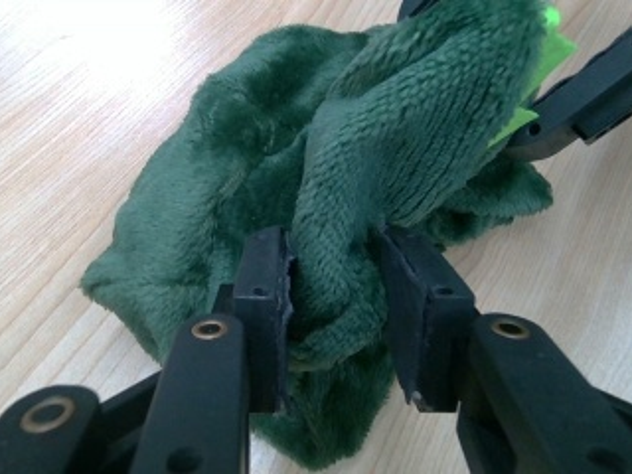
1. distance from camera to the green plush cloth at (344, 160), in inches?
3 in
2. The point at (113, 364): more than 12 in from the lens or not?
no
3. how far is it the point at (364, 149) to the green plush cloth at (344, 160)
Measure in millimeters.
5 mm
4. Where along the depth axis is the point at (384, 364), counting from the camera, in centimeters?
14 cm
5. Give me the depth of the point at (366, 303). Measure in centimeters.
9 cm
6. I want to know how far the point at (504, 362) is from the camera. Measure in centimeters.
6 cm
